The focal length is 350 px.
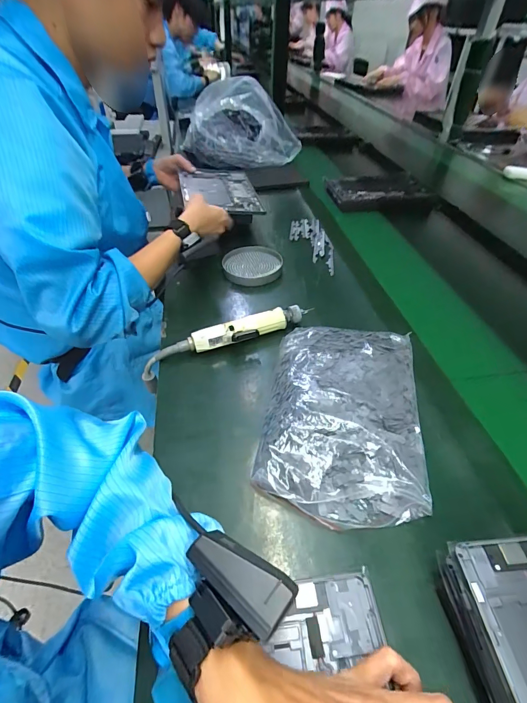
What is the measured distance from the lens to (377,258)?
80.7cm

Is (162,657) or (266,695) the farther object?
(162,657)

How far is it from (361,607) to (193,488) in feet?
0.63

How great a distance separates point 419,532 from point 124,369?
0.60 meters

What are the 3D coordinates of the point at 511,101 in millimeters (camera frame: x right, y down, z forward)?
(1315, -1325, 1869)

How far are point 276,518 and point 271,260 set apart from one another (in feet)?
1.61

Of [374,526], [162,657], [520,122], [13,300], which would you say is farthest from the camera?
[520,122]

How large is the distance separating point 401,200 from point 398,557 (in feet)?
2.84

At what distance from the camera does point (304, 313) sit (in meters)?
0.57

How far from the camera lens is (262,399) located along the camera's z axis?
0.46m

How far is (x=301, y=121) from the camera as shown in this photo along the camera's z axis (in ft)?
6.17

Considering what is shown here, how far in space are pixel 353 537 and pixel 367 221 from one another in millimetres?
756

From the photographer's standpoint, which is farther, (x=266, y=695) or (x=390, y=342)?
(x=390, y=342)

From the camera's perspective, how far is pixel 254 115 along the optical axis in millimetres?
1129

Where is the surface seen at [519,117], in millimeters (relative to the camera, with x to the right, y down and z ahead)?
(1046, -956, 1440)

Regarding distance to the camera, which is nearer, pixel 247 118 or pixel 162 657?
pixel 162 657

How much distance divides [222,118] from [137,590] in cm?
122.7

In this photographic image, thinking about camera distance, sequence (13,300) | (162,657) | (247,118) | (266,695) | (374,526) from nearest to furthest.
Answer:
(266,695), (162,657), (374,526), (13,300), (247,118)

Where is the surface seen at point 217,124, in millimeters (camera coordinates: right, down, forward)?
(-136, -671, 1042)

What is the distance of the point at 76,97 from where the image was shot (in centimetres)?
53.3

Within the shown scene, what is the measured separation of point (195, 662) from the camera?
0.20 meters

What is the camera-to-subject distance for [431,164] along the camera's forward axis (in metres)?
1.55

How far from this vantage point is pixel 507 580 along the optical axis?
265mm
